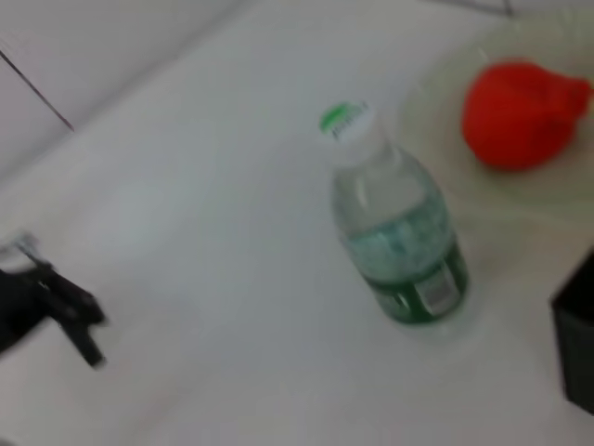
which is nearer, the surface at (420, 259) or the surface at (387, 27)
Reply in plain English.
In the comparison between the surface at (420, 259) and the surface at (387, 27), the closer to the camera is the surface at (420, 259).
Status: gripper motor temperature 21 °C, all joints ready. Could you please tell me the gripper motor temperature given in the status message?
The gripper motor temperature is 21 °C.
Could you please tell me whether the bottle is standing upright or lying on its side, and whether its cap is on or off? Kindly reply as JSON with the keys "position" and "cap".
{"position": "upright", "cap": "on"}
distance from camera to the surface at (349, 306)? Reply in plain English.
Relative to the camera, the surface at (349, 306) sits at a depth of 40.6 cm.
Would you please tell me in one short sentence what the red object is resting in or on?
The red object is resting on a pale, round plate or shallow bowl.
Estimate how far from the lens the bottle located at (397, 227) is. Reply in plain English.
The camera sees the bottle located at (397, 227) at a depth of 28.4 cm.
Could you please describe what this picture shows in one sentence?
A blurry view of a white surface shows a clear bottle with a green and white label, a red object in a pale round dish, and dark objects at the left and right edges.
So how far away from us is the surface at (165, 150) in this picture? Reply in plain English.
From where the picture was taken, the surface at (165, 150) is about 66.0 cm away.
